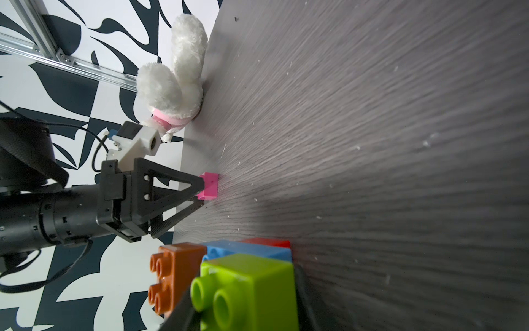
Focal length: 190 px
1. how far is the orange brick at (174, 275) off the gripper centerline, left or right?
4.1 cm to the left
